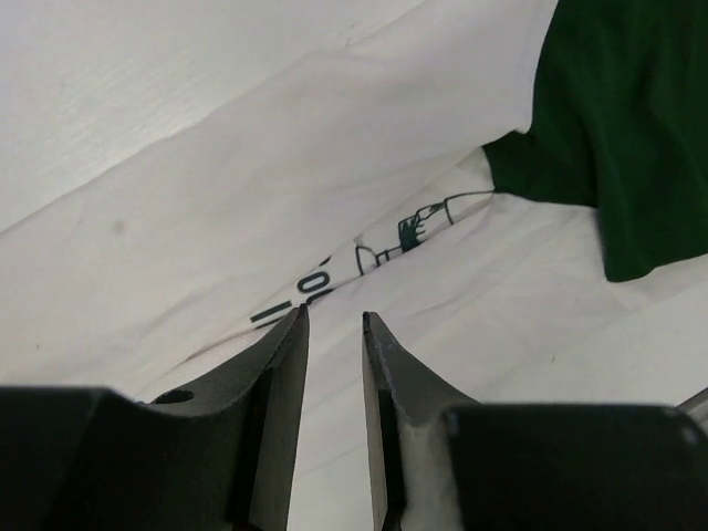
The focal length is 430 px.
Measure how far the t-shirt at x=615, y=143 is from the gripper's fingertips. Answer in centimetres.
Around 24 centimetres to the t-shirt at x=615, y=143.
